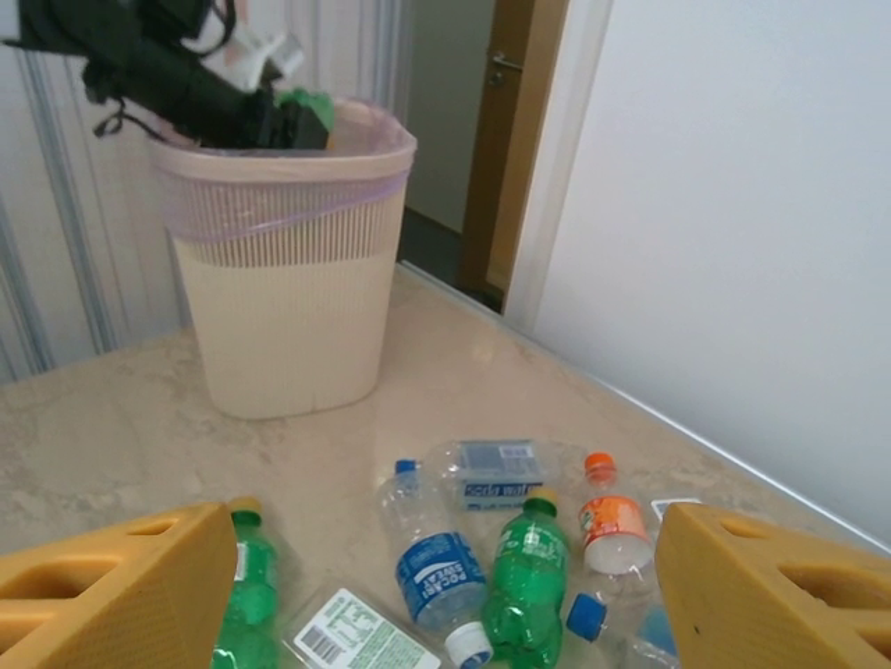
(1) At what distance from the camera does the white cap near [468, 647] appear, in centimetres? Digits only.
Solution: 38.9
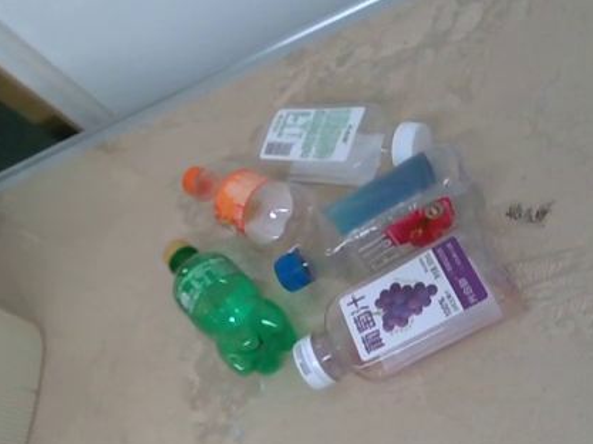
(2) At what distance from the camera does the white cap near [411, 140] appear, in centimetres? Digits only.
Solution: 42.8
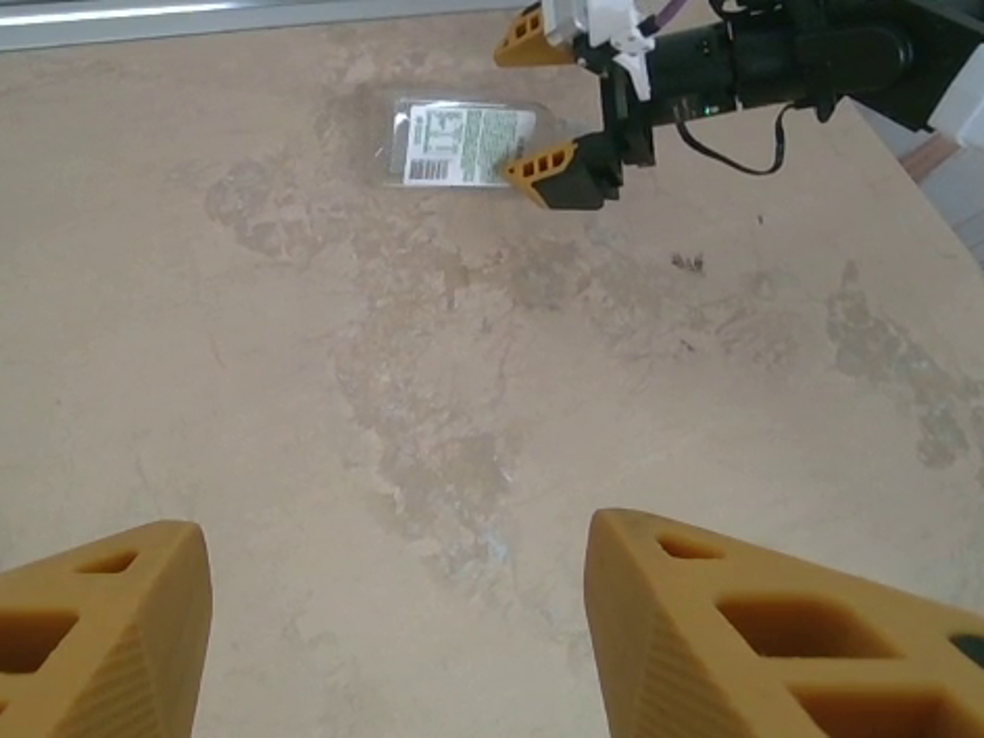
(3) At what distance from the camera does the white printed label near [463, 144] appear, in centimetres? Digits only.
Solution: 55.9
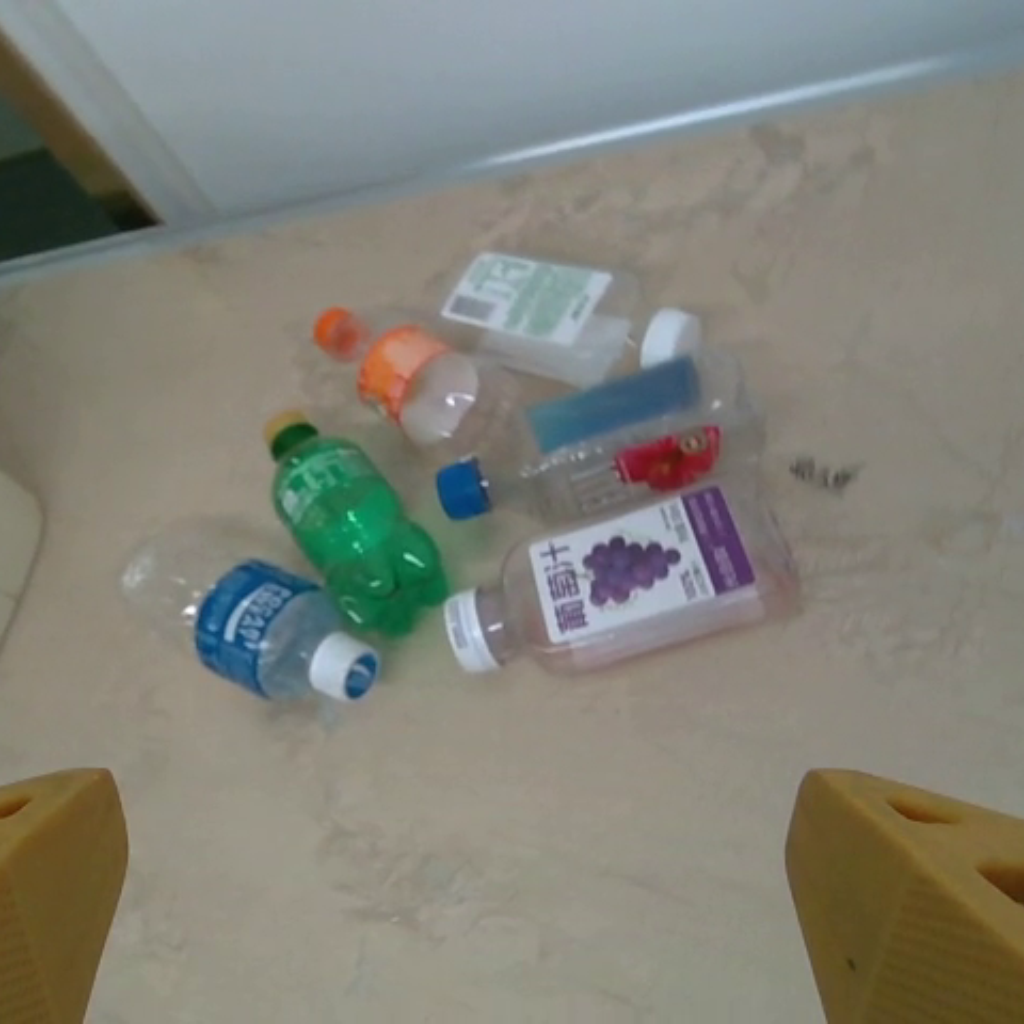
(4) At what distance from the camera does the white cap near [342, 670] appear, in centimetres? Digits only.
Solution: 40.6
